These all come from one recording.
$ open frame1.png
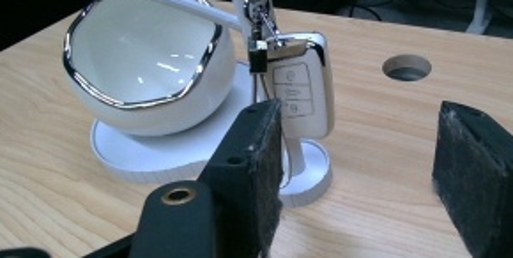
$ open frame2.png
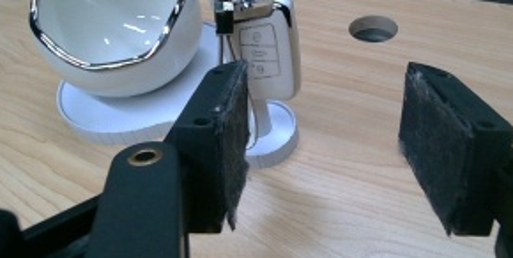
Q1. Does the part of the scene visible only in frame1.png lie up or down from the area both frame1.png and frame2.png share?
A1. up

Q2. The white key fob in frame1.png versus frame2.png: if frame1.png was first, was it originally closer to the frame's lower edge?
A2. yes

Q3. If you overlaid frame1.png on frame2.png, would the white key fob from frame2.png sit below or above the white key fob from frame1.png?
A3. above

